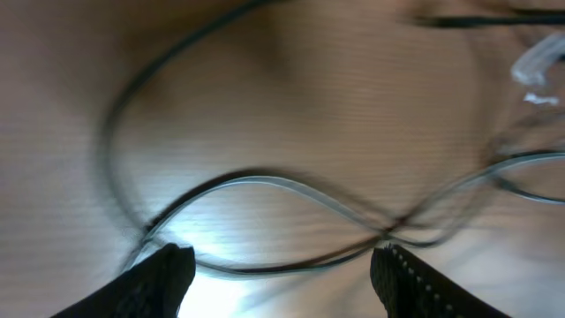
<question>Identify whichever of pixel 380,88 and pixel 181,200 lies farther from the camera.
[A] pixel 380,88
[B] pixel 181,200</question>
<answer>[A] pixel 380,88</answer>
<question>Identify whichever of pixel 427,207 and pixel 27,264 lies farther from the camera.
[A] pixel 427,207
[B] pixel 27,264</question>
<answer>[A] pixel 427,207</answer>
<question>Identify whichever of pixel 277,261 and pixel 18,119 lies farther from the camera.
[A] pixel 277,261
[B] pixel 18,119</question>
<answer>[A] pixel 277,261</answer>
<question>Where along the depth axis is pixel 142,136, counting from the camera?
[A] 31.1cm
[B] 63.8cm
[C] 15.1cm</question>
<answer>[C] 15.1cm</answer>
<question>how far is pixel 27,264 from pixel 181,200 in real life
[A] 19.7cm
[B] 5.1cm
[C] 8.0cm
[D] 12.6cm</question>
<answer>[C] 8.0cm</answer>
